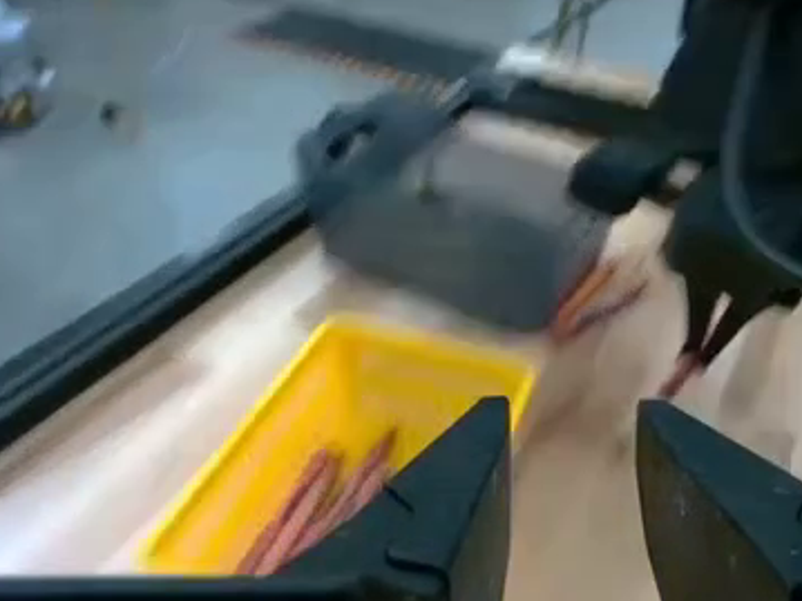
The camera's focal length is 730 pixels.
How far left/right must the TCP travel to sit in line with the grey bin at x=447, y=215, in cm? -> 4.8cm to the left, more or less.
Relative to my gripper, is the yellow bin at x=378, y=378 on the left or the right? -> I'm going with left.
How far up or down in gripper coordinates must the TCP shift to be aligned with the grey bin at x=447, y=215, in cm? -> The up/down offset of the grey bin at x=447, y=215 from the tool axis, in the tool frame, is 4.0cm down.
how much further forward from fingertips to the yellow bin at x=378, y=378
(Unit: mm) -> Still 243mm.
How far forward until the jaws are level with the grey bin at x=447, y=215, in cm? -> Roughly 31.4cm.
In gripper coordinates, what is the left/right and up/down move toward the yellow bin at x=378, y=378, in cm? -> The gripper should go 8.0cm to the left and 10.9cm down.
